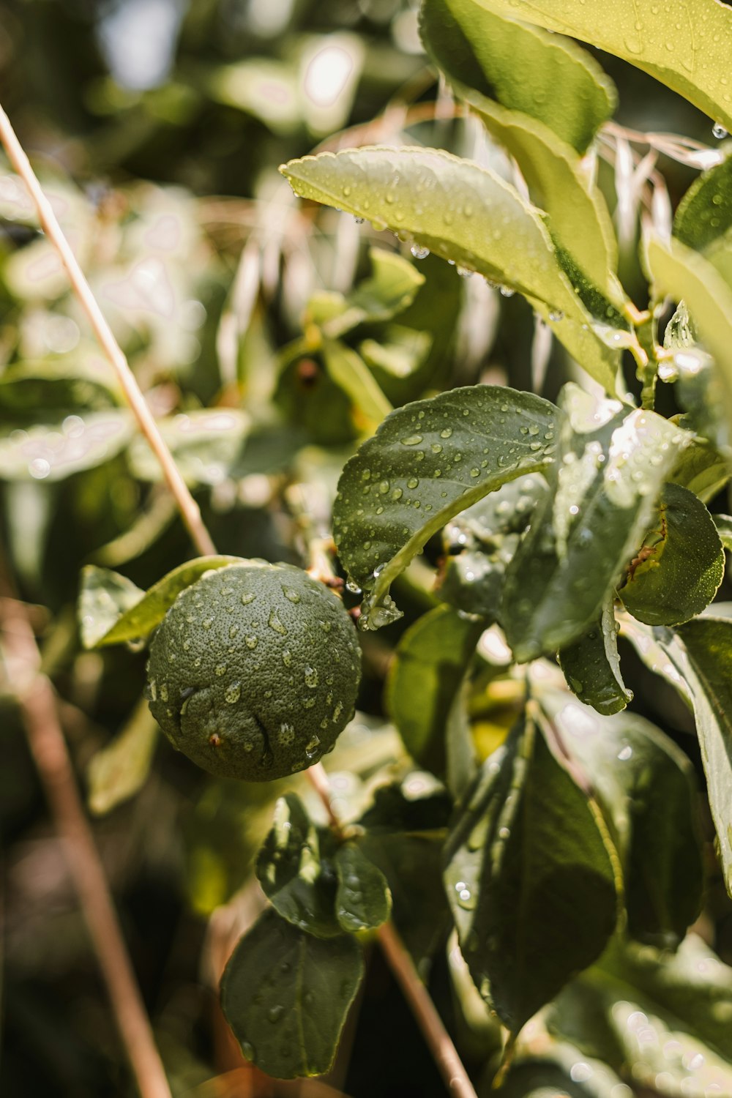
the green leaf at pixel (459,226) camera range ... 25.5 cm
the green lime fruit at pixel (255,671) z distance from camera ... 27.7 cm
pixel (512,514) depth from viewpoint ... 32.4 cm
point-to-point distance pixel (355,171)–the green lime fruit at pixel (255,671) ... 10.9 cm
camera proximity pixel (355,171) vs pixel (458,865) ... Pixel (355,171)
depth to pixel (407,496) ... 27.1 cm
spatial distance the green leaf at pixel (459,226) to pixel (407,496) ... 5.8 cm
